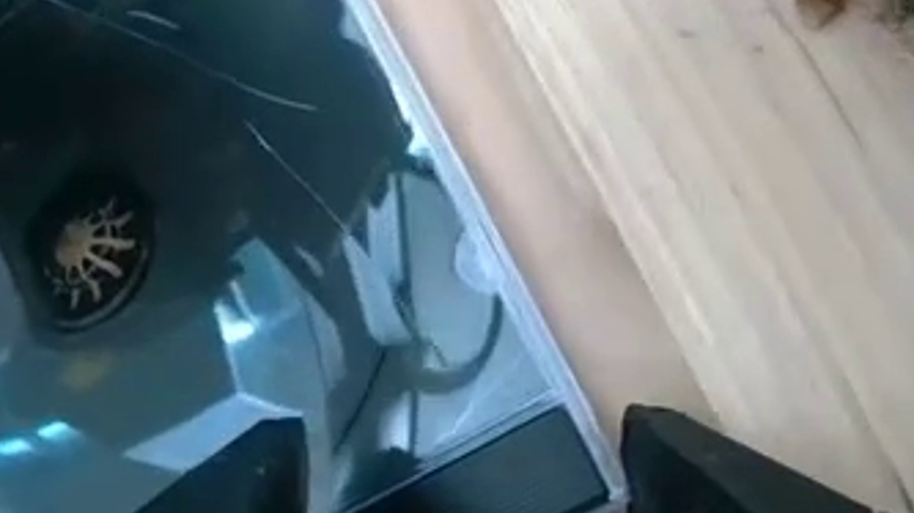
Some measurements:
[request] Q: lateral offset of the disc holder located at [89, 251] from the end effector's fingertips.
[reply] Left: 56 mm.
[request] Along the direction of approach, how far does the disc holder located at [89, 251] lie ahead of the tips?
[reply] 40 mm.
